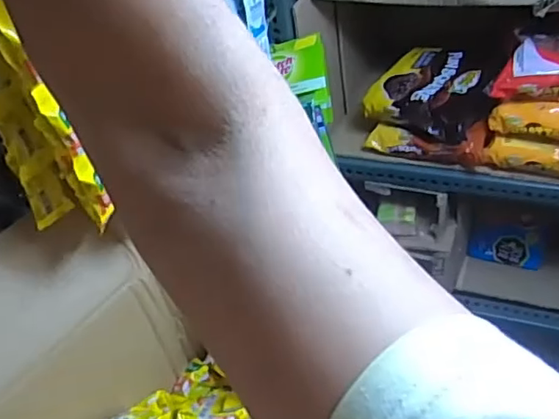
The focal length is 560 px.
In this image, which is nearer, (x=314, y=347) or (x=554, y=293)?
(x=314, y=347)

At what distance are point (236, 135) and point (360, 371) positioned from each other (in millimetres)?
81

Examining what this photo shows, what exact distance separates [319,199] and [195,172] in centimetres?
4.1

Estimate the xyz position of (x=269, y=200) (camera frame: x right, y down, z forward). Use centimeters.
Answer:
(-0.3, -0.3, 17.2)

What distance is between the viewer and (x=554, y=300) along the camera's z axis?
3.735 feet

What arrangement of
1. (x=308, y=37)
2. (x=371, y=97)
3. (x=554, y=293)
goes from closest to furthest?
(x=308, y=37) → (x=371, y=97) → (x=554, y=293)

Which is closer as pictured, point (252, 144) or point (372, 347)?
point (372, 347)

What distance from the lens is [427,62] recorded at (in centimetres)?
93.5

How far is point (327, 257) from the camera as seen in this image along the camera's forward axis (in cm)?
16.6

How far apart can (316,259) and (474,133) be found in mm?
766

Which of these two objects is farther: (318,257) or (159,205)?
(159,205)

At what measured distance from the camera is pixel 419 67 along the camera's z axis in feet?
3.049

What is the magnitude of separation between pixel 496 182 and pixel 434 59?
23.4cm

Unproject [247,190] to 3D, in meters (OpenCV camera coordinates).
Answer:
(-0.010, -0.006, 0.173)

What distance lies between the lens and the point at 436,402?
14.8cm

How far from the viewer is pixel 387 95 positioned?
907 millimetres

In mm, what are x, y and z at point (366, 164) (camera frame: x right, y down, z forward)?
(152, -80, 973)

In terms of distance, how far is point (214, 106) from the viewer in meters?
0.183

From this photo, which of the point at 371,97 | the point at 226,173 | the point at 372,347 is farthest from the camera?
the point at 371,97

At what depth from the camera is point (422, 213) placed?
108.2cm

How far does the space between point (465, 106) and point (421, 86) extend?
8.3 centimetres

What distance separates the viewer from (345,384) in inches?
6.11

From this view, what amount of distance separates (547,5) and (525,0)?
5.0 centimetres
